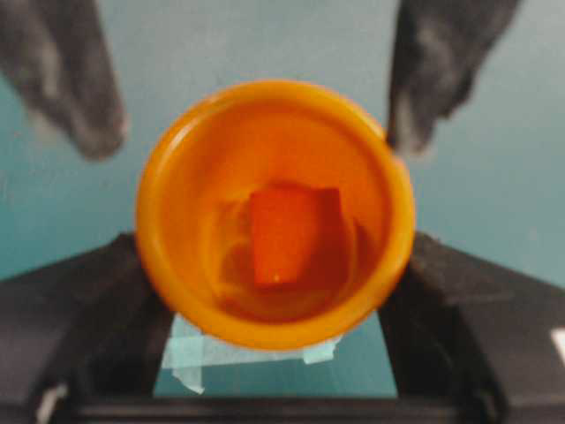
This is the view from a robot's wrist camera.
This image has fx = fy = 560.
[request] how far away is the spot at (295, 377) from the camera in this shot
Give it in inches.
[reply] About 8.8 inches.
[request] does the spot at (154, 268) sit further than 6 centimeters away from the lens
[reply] Yep.
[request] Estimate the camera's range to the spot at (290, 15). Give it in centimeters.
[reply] About 26.1 centimeters.
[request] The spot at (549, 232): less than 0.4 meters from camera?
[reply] Yep.
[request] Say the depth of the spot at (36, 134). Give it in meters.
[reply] About 0.257 meters.
